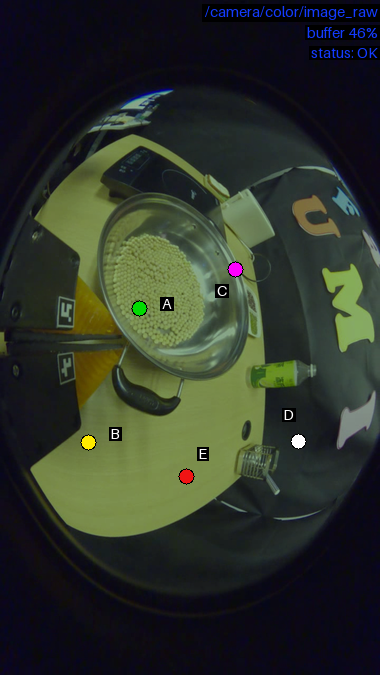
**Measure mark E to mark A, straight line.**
28.3 cm

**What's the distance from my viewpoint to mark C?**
28.3 cm

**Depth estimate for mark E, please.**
22.0 cm

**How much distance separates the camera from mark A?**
20.7 cm

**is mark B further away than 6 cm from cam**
yes

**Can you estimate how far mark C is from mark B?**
36.8 cm

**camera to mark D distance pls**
42.4 cm

